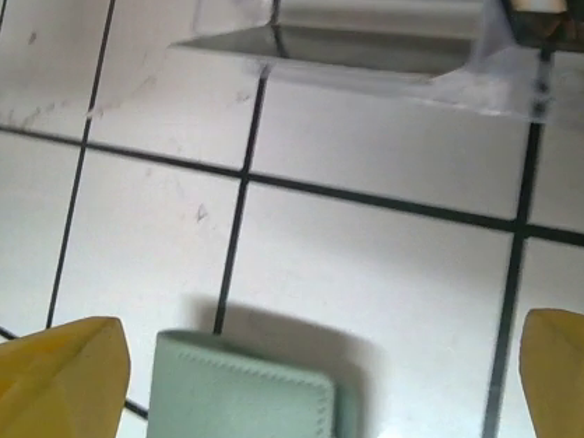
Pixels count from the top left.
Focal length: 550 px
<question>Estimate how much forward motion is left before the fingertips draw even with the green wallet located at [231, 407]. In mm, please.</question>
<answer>50</answer>
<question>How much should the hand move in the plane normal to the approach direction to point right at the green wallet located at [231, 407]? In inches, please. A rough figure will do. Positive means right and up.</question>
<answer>(-1, -3)</answer>
